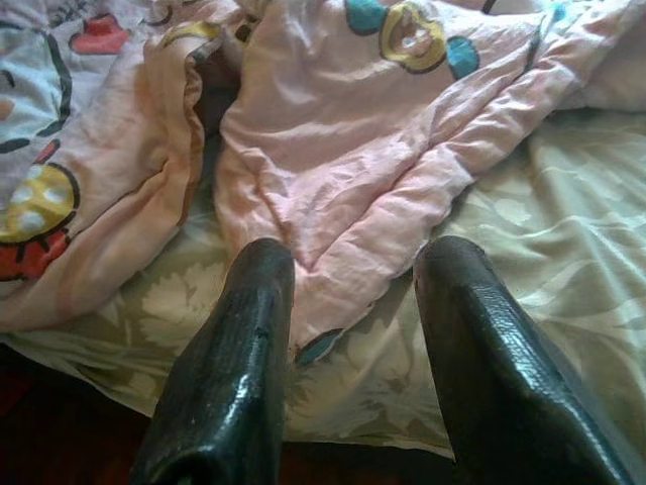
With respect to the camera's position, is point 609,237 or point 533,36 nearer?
point 609,237

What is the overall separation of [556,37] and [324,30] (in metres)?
0.217

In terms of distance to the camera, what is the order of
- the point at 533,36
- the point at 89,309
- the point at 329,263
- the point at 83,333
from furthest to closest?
the point at 533,36, the point at 83,333, the point at 89,309, the point at 329,263

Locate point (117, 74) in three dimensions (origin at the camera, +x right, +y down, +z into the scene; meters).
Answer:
(-0.180, -0.146, 0.357)

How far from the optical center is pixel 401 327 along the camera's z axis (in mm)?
285

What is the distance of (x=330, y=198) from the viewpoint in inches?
12.07

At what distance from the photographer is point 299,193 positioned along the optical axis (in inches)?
12.17

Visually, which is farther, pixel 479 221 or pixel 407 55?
pixel 407 55

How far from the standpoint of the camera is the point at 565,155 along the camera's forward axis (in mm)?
360

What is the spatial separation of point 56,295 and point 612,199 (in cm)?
44.0

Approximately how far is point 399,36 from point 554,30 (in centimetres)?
14.9

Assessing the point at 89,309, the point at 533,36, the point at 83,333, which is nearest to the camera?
the point at 89,309

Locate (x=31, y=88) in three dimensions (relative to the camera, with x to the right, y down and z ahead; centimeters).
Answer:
(-26.6, -14.0, 37.2)

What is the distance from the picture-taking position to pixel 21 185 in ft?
0.966

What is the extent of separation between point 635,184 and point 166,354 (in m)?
0.426

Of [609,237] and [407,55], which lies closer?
[609,237]

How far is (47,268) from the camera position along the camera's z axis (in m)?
0.288

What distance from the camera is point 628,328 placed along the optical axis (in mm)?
276

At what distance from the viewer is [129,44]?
1.288 ft

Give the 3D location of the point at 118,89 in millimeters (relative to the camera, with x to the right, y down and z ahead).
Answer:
(-172, -128, 342)

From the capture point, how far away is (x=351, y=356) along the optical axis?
0.949ft

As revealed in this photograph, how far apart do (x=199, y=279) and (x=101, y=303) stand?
3.10 inches

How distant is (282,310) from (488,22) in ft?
1.391
